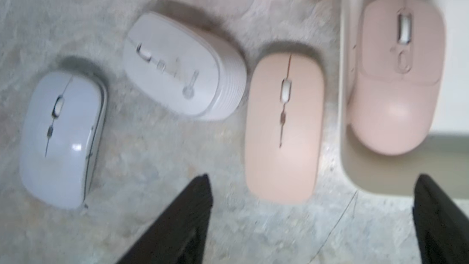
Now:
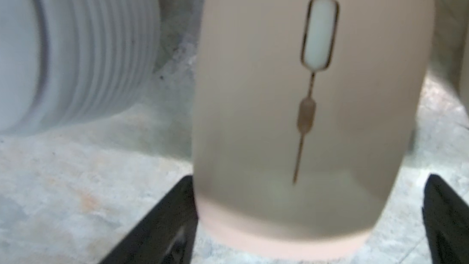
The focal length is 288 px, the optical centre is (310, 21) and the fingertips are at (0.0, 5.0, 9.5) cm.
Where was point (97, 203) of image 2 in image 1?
[194, 171]
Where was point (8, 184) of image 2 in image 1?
[156, 158]
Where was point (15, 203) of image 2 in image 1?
[156, 169]
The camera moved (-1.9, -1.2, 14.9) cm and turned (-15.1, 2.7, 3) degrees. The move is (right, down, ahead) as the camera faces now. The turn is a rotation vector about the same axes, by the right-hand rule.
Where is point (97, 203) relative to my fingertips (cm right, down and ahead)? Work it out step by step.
In image 1: (194, 171)
Lens distortion: small
With the camera's turn undone = (194, 171) rotated by (15.1, -2.7, -3) degrees = (195, 92)
Shift in y = 92 - 203 = -111 px
Pixels from centre = 92 - 21 = 71 px
Depth = (focal length * move down - pixels from centre * move ahead) / shift = (288 * (-1.2) - 71 * 14.9) / (-111) = (-345.6 - 1057.9) / (-111) = -1403.5 / (-111) = 12.6 cm
Right of the camera: about -9.3 cm
Down from the camera: about 7.4 cm
From the fingertips = (right, down, depth) - fingertips = (-9.3, 7.4, 12.6) - (0.0, 5.0, 9.5) = (-9.3, 2.4, 3.1) cm
Would the fingertips close on that exact spot? no
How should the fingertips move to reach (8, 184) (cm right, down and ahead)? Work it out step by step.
In image 1: (156, 158)
Lens distortion: small
With the camera's turn undone = (156, 158) rotated by (15.1, -2.7, -3) degrees = (158, 83)
Shift in x = 158 - 8 = 150 px
Pixels from centre = 158 - 310 = -152 px
Depth = (focal length * move right - pixels from centre * move ahead) / shift = (288 * (-1.9) - (-152) * 14.9) / 150 = (-547.2 - (-2264.8)) / 150 = 1717.6 / 150 = 11.5 cm
Right of the camera: about -12.1 cm
Down from the camera: about 6.2 cm
From the fingertips = (right, down, depth) - fingertips = (-12.1, 6.2, 11.5) - (0.0, 5.0, 9.5) = (-12.1, 1.2, 2.0) cm
Would the fingertips close on that exact spot? no
